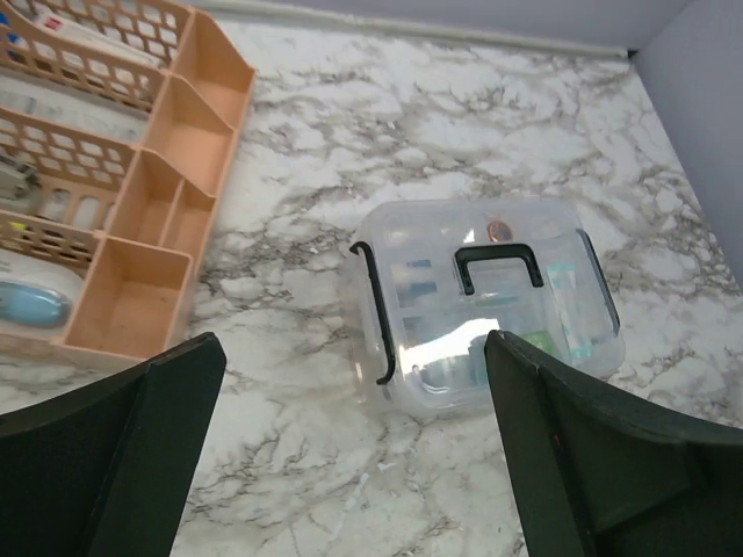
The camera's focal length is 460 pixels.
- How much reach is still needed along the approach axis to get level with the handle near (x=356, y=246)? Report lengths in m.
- Approximately 0.169 meters
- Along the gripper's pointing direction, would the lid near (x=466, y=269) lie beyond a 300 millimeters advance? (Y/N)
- N
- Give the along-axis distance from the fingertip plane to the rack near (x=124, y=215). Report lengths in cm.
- Approximately 19.0 centimeters
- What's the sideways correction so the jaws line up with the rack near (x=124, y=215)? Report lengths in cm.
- 18.9 centimeters to the left
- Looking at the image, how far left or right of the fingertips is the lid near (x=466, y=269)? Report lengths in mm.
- 80 millimeters to the right
